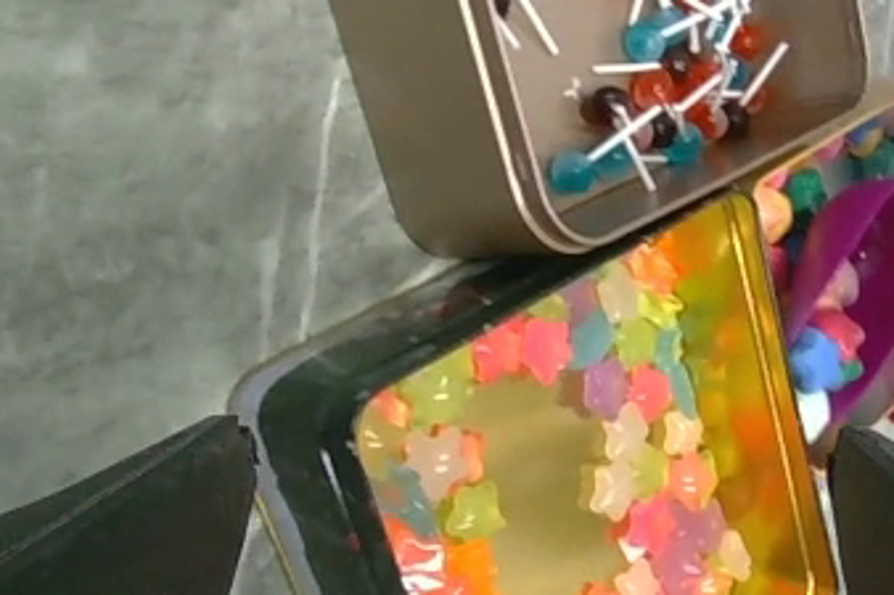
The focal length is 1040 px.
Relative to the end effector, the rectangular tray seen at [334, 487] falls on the left.
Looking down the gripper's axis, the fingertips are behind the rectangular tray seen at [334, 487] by 4.1 centimetres.
